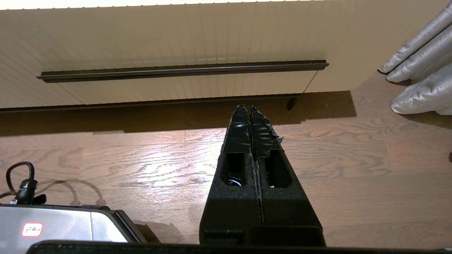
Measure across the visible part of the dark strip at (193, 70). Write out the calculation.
Actual size ≈ 59.1 cm
Endpoints: (37, 77), (328, 64)
Apparent size = √((328 − 37)² + (77 − 64)²) = 291 px
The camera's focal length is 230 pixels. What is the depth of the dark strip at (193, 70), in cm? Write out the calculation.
Depth = focal length × actual size / apparent size = 230 × 59.1 / 291 = 46.7 cm
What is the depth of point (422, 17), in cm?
37.8
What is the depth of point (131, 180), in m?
0.663
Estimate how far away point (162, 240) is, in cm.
61.3
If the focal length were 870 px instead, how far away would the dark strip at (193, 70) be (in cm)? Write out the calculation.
Depth = focal length × actual size / apparent size = 870 × 59.1 / 291 = 176.7 cm
